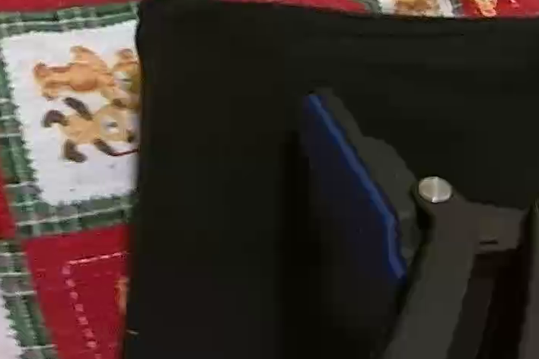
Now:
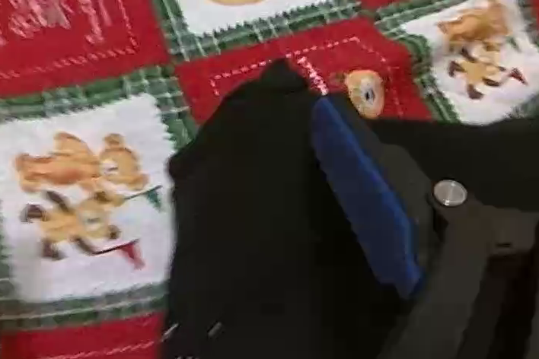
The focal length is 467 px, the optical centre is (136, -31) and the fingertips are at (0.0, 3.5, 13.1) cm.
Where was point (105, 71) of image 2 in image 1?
out of view
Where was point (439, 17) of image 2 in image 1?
out of view
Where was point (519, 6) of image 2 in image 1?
out of view
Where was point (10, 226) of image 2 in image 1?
[31, 130]
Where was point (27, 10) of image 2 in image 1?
out of view
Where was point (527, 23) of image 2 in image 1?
[454, 6]
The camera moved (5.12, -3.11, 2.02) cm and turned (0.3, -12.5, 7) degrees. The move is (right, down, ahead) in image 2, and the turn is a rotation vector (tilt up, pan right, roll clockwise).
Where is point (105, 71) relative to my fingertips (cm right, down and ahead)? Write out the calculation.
Match in image 1: out of view, so can't triangulate
Depth: about 19.5 cm
Right of the camera = (x - centre x) * depth / focal length = (105 - 136) * 19.5 / 467 = -1.3 cm
Down from the camera = (y - centre y) * depth / focal length = (71 - (-31)) * 19.5 / 467 = 4.3 cm
Offset = (right, down, depth) - fingertips = (-1.3, 4.3, 19.5) - (0.0, 3.5, 13.1) = (-1.3, 0.8, 6.4) cm
Would closing now pinch that exact spot? no
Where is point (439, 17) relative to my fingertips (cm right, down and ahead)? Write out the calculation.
Match in image 1: out of view, so can't triangulate
Depth: about 18.8 cm
Right of the camera: about 14.5 cm
Down from the camera: about 2.3 cm
Offset = (right, down, depth) - fingertips = (14.5, 2.3, 18.8) - (0.0, 3.5, 13.1) = (14.5, -1.2, 5.7) cm
Would closing now pinch that exact spot? no
